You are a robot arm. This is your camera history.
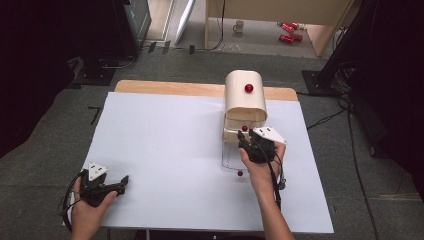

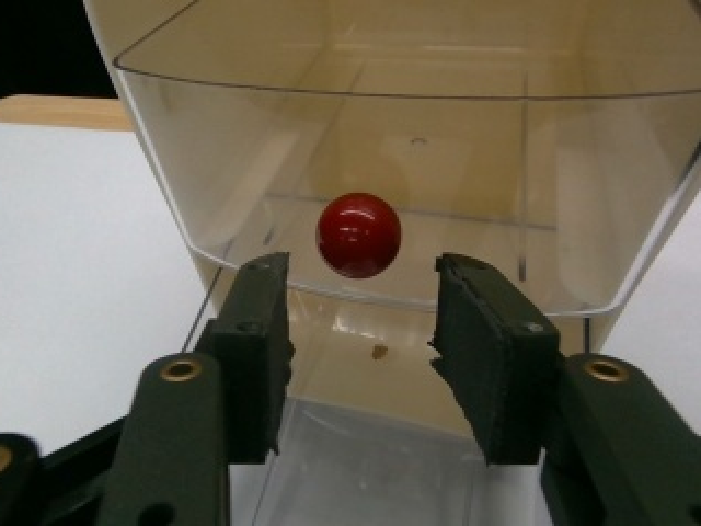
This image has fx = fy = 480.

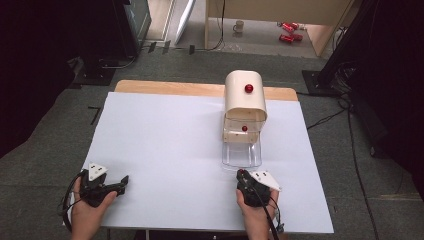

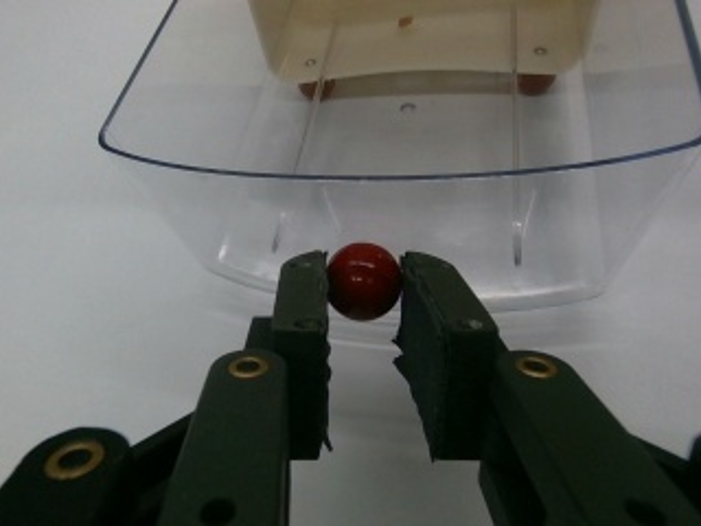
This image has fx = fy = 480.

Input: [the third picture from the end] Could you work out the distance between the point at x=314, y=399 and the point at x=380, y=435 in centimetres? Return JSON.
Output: {"estimate_cm": 3.4}
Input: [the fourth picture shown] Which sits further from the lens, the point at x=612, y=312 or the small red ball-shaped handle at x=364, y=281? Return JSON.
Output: {"estimate": "point at x=612, y=312"}
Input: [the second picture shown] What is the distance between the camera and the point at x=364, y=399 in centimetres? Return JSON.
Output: {"estimate_cm": 20.2}
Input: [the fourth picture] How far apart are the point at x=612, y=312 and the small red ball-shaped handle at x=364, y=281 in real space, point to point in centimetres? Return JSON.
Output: {"estimate_cm": 8.4}
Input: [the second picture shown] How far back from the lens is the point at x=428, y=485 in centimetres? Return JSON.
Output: {"estimate_cm": 19.4}
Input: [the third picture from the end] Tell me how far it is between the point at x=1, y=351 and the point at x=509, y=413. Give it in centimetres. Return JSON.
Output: {"estimate_cm": 28.5}
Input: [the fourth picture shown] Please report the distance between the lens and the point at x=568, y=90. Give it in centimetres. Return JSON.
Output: {"estimate_cm": 20.0}
